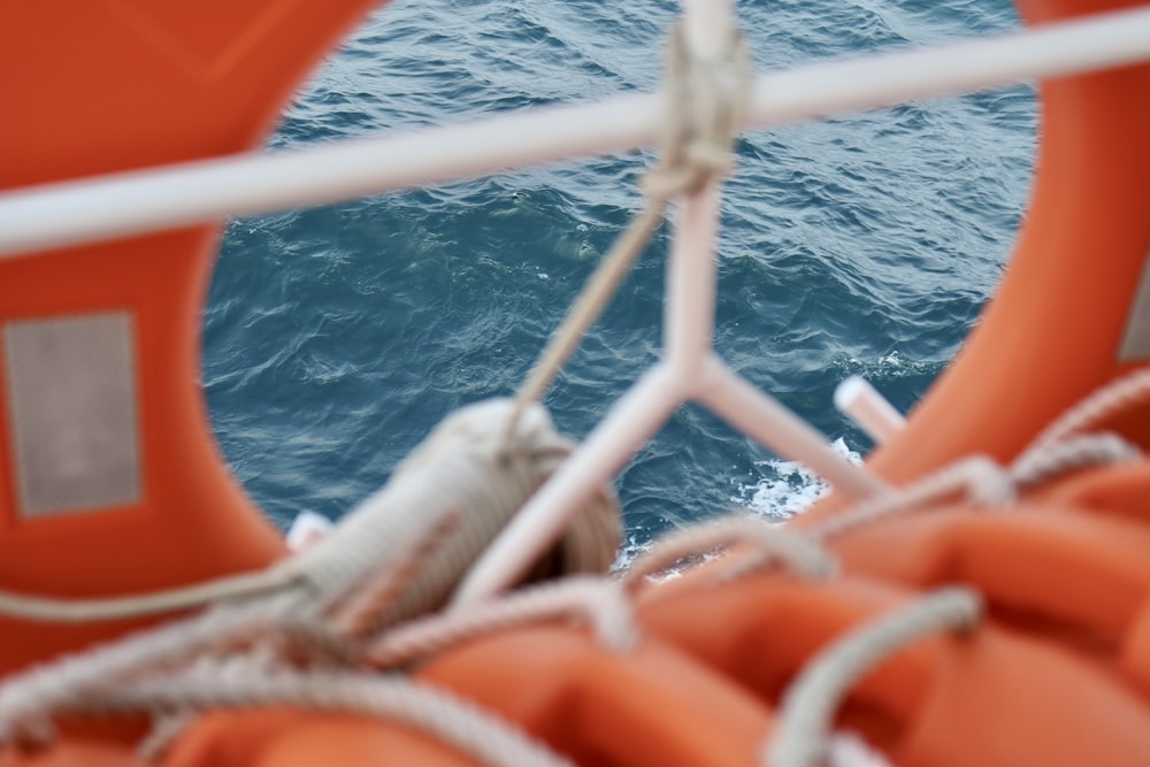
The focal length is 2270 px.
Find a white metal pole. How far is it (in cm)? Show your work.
Position in the image: (574, 483)
Opposite edges: (464, 603), (673, 373)
Size in pixels = sqrt((673 - 464)**2 + (603 - 373)**2) = 311 px
Physical size ~ 15.0 cm
Distance from the camera = focal length * physical size / size in pixels = 2270 * 15.0 / 311 = 109.5 cm
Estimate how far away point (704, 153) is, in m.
0.976
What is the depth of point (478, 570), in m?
1.106
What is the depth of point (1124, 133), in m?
1.326
